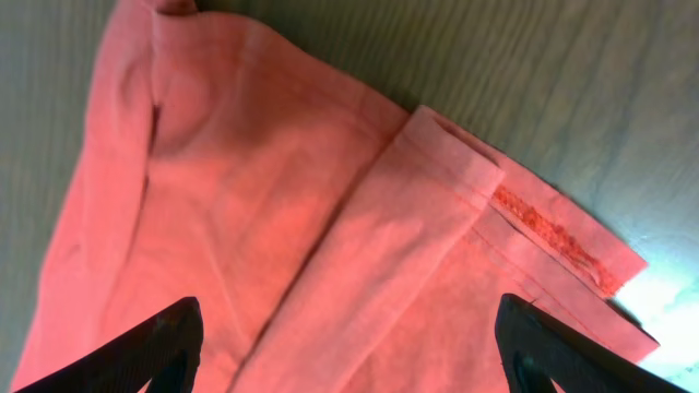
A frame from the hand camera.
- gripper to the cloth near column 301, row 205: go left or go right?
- Left
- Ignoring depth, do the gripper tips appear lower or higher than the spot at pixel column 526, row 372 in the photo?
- Higher
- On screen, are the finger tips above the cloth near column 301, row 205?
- No
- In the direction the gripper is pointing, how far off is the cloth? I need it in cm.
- 8.9 cm
